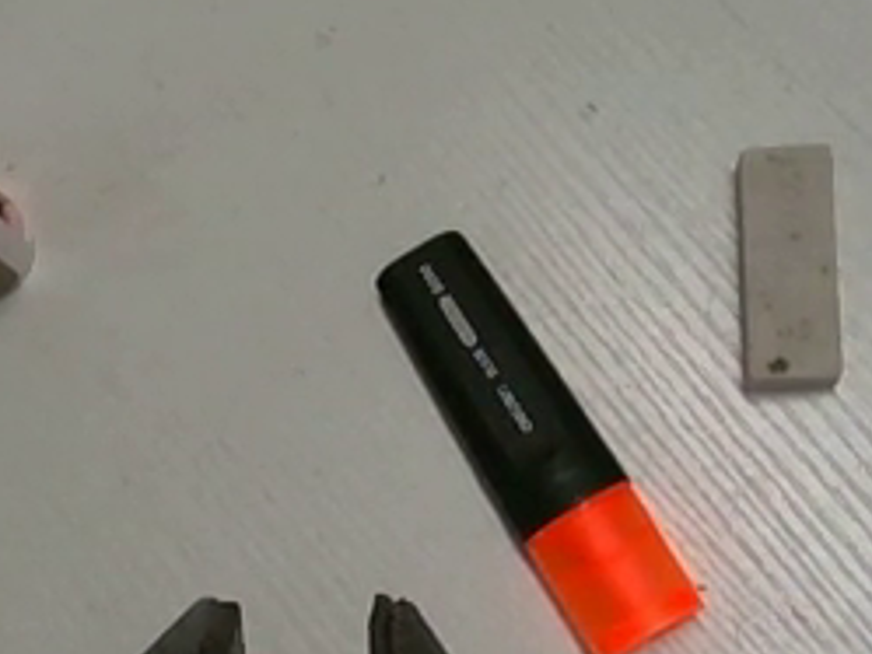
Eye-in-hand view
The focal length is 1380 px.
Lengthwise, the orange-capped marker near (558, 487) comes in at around 10.3 cm.
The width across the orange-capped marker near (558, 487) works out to 2.6 cm.
